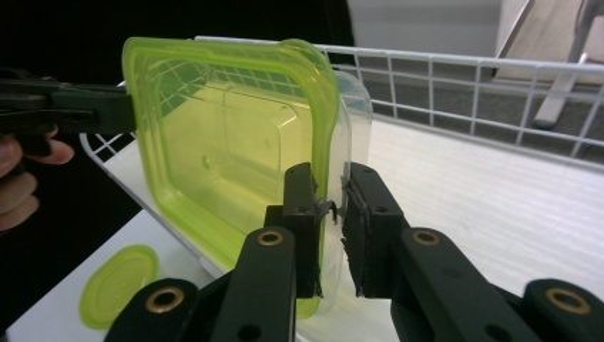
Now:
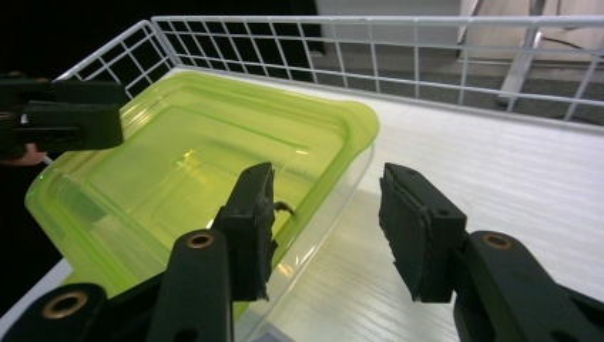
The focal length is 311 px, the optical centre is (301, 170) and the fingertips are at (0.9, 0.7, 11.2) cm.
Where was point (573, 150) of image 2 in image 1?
[574, 186]
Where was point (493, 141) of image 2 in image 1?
[499, 172]
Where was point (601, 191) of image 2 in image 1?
[596, 228]
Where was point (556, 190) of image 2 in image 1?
[552, 222]
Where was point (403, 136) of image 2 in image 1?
[415, 161]
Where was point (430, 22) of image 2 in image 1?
[444, 59]
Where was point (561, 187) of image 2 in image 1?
[558, 220]
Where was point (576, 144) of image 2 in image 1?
[578, 181]
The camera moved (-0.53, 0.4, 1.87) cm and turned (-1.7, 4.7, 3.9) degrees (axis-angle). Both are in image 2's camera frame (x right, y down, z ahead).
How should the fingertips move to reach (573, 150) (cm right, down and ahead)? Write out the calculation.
In image 1: (574, 186)
Lens distortion: small
Without the rotation = (574, 186) rotated by (1.7, -4.7, -3.9) degrees = (532, 159)
Parallax in x = 532 - 573 = -41 px
Pixels from centre = 532 - 301 = 231 px
Depth = (focal length · move right - pixels from centre · move ahead) / parallax = (311 · (-0.53) - 231 · 1.87) / (-41) = (-164.83 - 431.97) / (-41) = -596.8 / (-41) = 14.6 cm
Right of the camera = (x - centre x) · depth / focal length = (573 - 301) · 14.6 / 311 = 12.8 cm
Down from the camera = (y - centre y) · depth / focal length = (150 - 170) · 14.6 / 311 = -0.9 cm
From the fingertips = (right, down, depth) - fingertips = (12.8, -0.9, 14.6) - (0.9, 0.7, 11.2) = (11.9, -1.6, 3.4) cm
Between the fingers? no
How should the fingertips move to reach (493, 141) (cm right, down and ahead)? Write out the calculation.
In image 1: (499, 172)
Lens distortion: small
Without the rotation = (499, 172) rotated by (1.7, -4.7, -3.9) degrees = (464, 151)
Parallax in x = 464 - 493 = -29 px
Pixels from centre = 464 - 301 = 163 px
Depth = (focal length · move right - pixels from centre · move ahead) / parallax = (311 · (-0.53) - 163 · 1.87) / (-29) = (-164.83 - 304.81) / (-29) = -469.64 / (-29) = 16.2 cm
Right of the camera = (x - centre x) · depth / focal length = (493 - 301) · 16.2 / 311 = 10.0 cm
Down from the camera = (y - centre y) · depth / focal length = (141 - 170) · 16.2 / 311 = -1.5 cm
From the fingertips = (right, down, depth) - fingertips = (10.0, -1.5, 16.2) - (0.9, 0.7, 11.2) = (9.1, -2.2, 5.0) cm
Between the fingers? no
